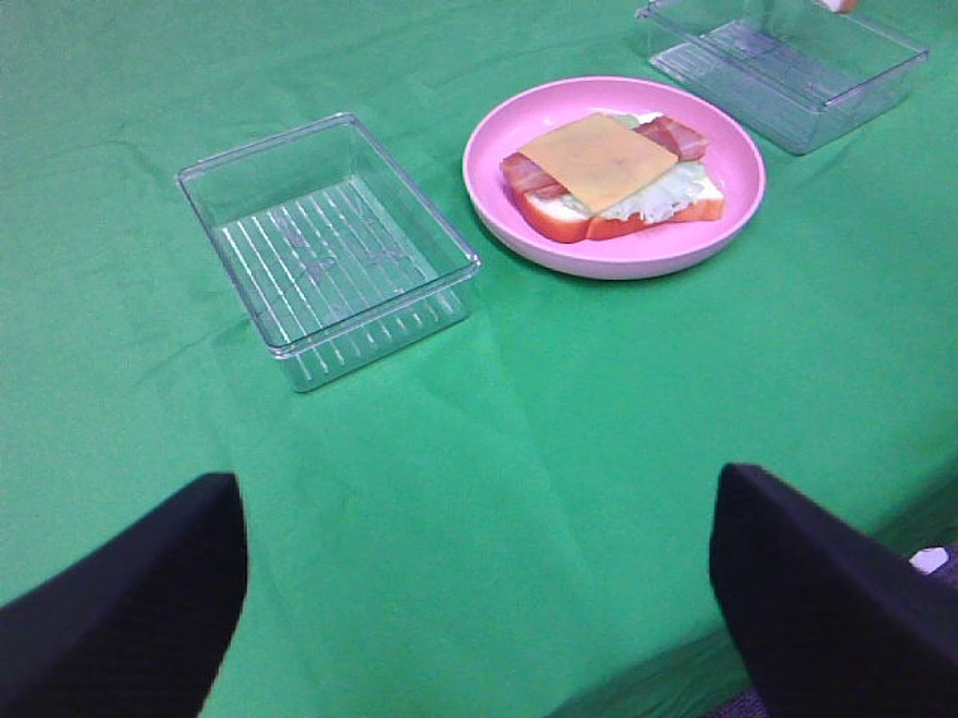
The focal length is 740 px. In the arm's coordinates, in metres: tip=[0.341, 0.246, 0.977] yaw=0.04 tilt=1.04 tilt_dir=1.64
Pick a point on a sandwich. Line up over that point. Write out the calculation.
Sandwich: pixel (603, 175)
Spot straight below the gripper: below the image
Error right in the image ≈ 0.083 m
Error up in the image ≈ 0.351 m
Image right, in the arm's axes = (cos(yaw), sin(yaw)) = (cos(0.04), sin(0.04)) = (0.999, 0.040)
Image up, in the arm's axes = (-sin(yaw), cos(yaw)) = (-0.040, 0.999)
Move = error right * image right + error up * image up = 0.083 * (0.999, 0.040) + 0.351 * (-0.040, 0.999) = (0.069, 0.354) m
Target = tip + move = (0.341, 0.246) + (0.069, 0.354) = (0.410, 0.600) m
Length of the move = sqrt(0.069^2 + 0.354^2) = 0.361 m
Lined up before the move (within 0.02 m)? 0.361 >= 0.02, so no
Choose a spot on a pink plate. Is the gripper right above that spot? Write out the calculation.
Pink plate: pixel (666, 247)
Spot straight below the gripper: below the image
Error right in the image ≈ 0.124 m
Error up in the image ≈ 0.306 m
Image right, in the arm's axes = (cos(yaw), sin(yaw)) = (cos(0.04), sin(0.04)) = (0.999, 0.040)
Image up, in the arm's axes = (-sin(yaw), cos(yaw)) = (-0.040, 0.999)
Move = error right * image right + error up * image up = 0.124 * (0.999, 0.040) + 0.306 * (-0.040, 0.999) = (0.112, 0.311) m
Target = tip + move = (0.341, 0.246) + (0.112, 0.311) = (0.453, 0.557) m
Length of the move = sqrt(0.112^2 + 0.311^2) = 0.331 m
Lined up (within 0.02 m)? 0.331 >= 0.02, so no
